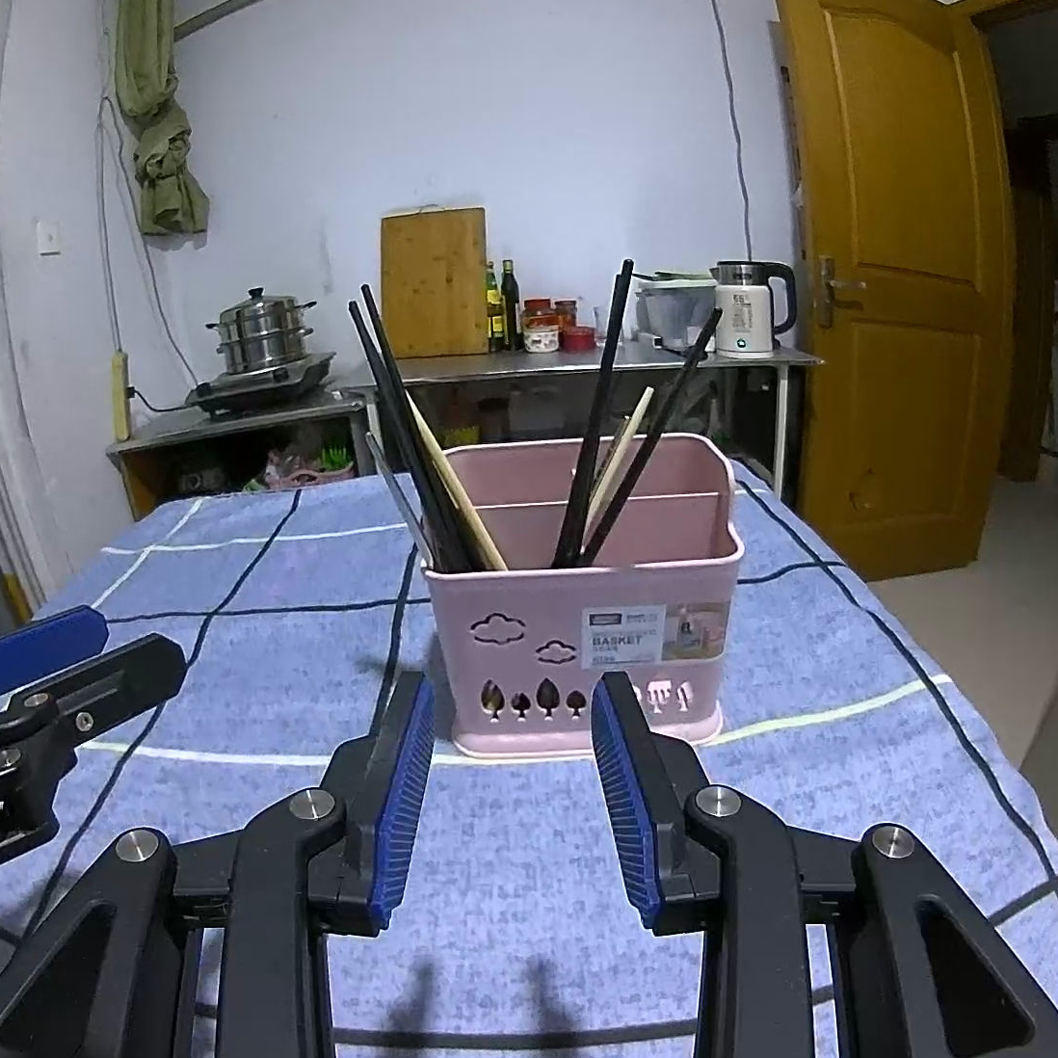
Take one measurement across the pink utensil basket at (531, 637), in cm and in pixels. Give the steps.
Real span ~ 13.7 cm
Edge pixels: (431, 604), (734, 586)
Span in pixels = sqrt((734 - 431)**2 + (604 - 586)**2) = 304 px
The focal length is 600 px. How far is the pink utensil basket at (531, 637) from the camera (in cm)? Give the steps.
Depth = focal length * real span / span in pixels = 600 * 13.7 / 304 = 27.0 cm
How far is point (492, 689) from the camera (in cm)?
28.7
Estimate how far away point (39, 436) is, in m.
1.04
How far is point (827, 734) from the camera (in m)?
0.27
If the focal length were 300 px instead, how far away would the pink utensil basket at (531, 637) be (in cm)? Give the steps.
Depth = focal length * real span / span in pixels = 300 * 13.7 / 304 = 13.5 cm
